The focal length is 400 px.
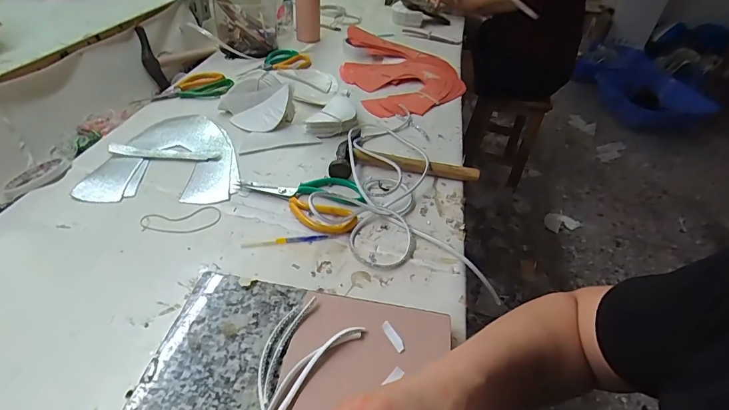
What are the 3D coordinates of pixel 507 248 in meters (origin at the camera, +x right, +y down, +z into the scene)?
(0.575, 0.176, 1.616)

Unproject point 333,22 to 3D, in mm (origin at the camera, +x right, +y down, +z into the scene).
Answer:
(-97, -570, 1252)

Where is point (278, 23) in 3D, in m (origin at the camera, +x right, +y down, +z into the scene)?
(-0.228, -0.480, 1.061)

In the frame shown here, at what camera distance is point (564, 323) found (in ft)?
1.125

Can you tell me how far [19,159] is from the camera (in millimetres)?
622

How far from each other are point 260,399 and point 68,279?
0.934ft

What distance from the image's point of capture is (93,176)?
586mm

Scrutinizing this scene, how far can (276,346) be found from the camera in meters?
0.391

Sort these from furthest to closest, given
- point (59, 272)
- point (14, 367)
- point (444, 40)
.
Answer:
point (444, 40), point (59, 272), point (14, 367)

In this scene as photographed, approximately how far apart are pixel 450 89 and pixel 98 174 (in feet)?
2.333

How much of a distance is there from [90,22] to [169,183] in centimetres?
45.5

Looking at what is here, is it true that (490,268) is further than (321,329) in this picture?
Yes

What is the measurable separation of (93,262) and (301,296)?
26.0 cm

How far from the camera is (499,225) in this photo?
172.6 cm

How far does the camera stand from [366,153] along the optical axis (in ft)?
2.186

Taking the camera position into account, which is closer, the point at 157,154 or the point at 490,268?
the point at 157,154

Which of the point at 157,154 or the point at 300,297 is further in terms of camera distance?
the point at 157,154

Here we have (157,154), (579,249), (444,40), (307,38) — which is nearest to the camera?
(157,154)

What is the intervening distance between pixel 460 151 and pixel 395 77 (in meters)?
0.301

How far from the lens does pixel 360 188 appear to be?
0.603m

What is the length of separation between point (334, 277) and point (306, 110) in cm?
42.6

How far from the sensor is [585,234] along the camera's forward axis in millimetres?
1752

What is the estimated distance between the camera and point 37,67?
2.121 feet
